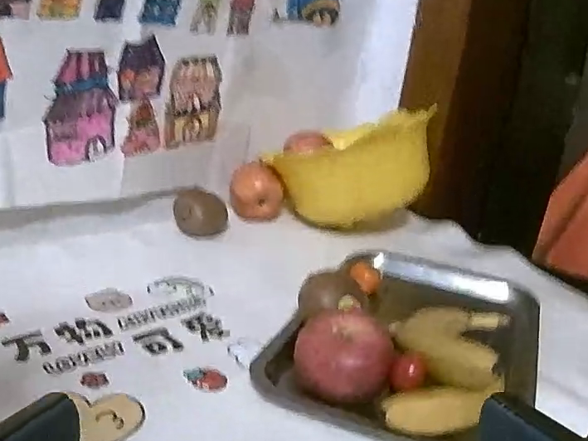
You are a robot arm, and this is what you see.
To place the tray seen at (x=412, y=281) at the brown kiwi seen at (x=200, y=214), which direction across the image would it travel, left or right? left
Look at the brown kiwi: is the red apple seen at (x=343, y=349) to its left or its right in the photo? right
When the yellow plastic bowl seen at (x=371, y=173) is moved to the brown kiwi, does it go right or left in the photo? left
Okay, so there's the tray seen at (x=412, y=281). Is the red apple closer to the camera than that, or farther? closer
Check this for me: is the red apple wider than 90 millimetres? No.
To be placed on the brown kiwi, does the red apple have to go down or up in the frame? up
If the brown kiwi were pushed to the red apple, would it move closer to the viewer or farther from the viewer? closer
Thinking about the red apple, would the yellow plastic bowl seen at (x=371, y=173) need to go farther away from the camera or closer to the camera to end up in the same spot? closer
